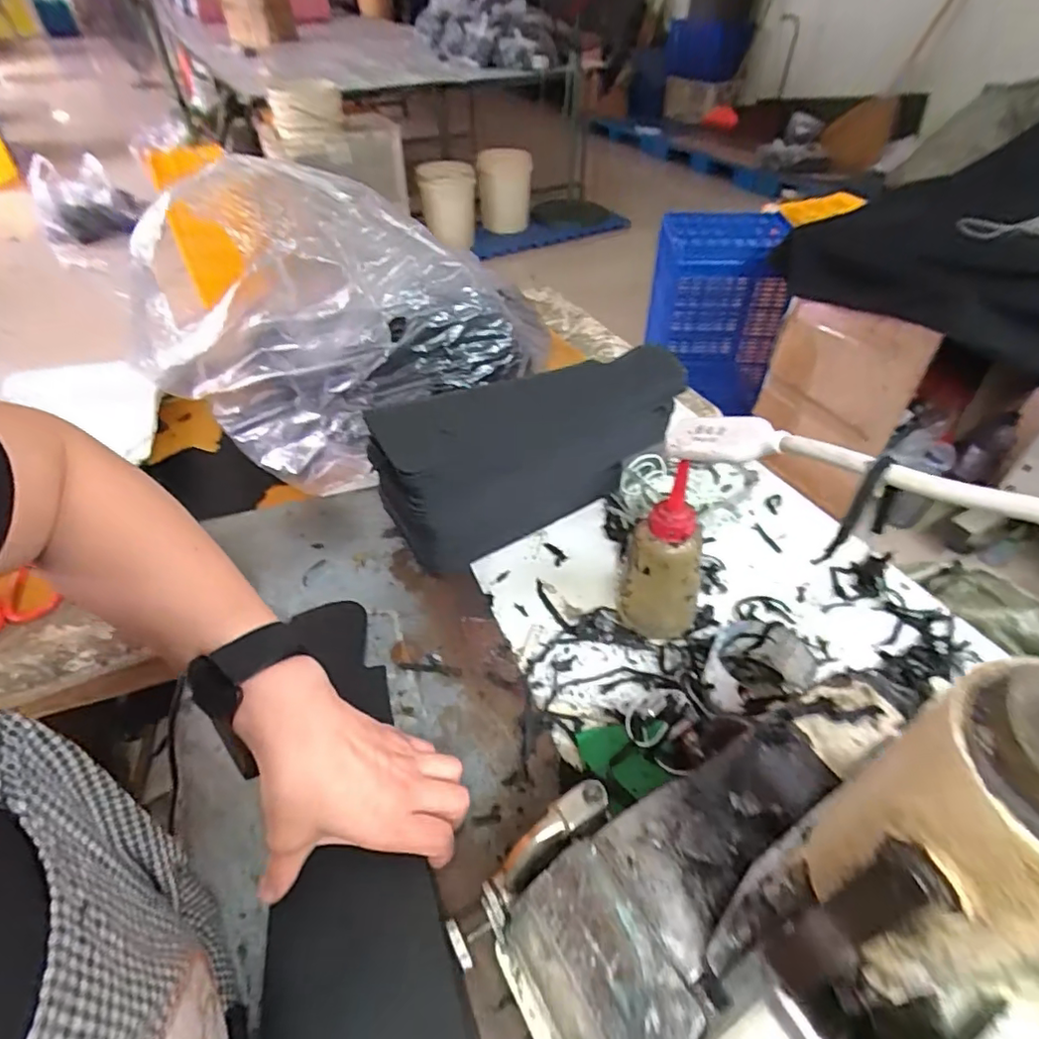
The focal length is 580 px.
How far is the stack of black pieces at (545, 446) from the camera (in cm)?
57.4
